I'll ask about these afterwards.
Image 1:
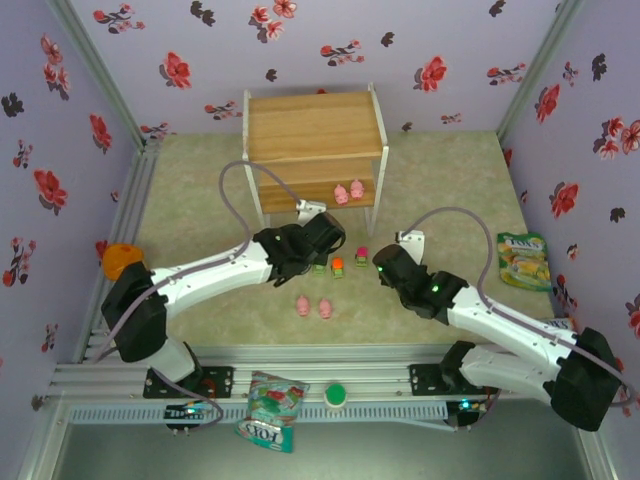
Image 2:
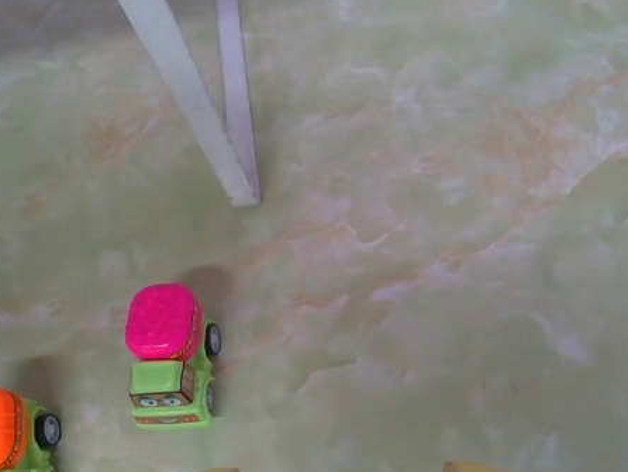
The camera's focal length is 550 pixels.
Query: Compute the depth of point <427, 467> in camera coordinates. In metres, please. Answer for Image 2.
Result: 0.196
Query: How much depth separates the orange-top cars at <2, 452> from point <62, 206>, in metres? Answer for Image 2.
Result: 0.083
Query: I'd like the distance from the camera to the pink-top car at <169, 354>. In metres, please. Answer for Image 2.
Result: 0.197
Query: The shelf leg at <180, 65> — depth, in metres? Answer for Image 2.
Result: 0.174
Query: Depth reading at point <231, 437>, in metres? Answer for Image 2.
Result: 0.211
